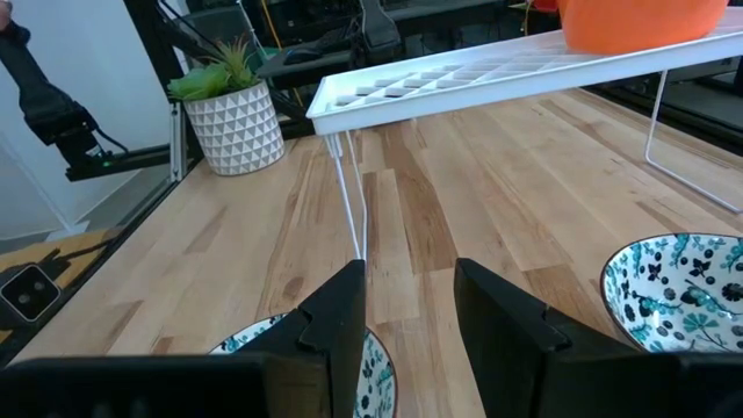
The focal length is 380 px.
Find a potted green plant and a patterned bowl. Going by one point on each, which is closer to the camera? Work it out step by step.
Potted green plant: at (221, 91), depth ≈ 58.2 cm
Patterned bowl: at (671, 276), depth ≈ 23.3 cm
Comparison: 23.3 < 58.2
Closer to the camera: patterned bowl
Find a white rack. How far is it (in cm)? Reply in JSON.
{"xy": [437, 93], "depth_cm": 25.2}
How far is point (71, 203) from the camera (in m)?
2.295
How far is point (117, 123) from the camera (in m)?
2.643
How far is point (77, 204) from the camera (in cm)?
231.0
